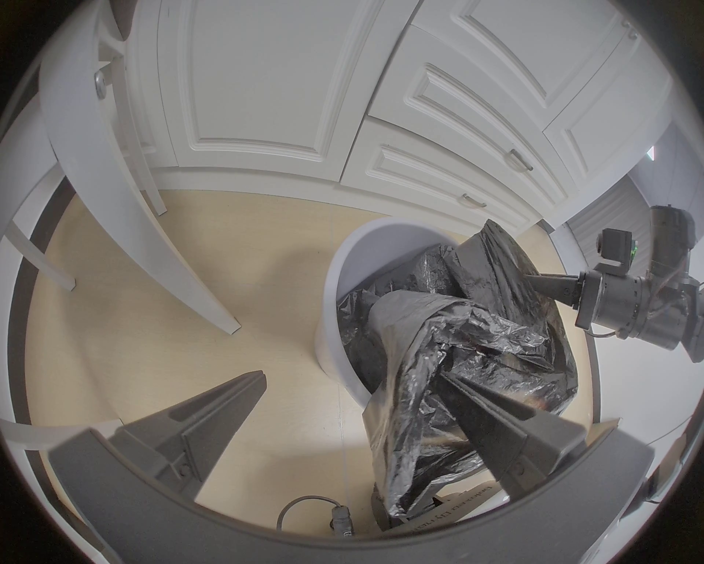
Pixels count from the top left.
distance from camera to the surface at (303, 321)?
About 36.5 cm from the camera.
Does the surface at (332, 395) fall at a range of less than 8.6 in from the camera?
no
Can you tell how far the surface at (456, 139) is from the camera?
Close to 31.5 cm.
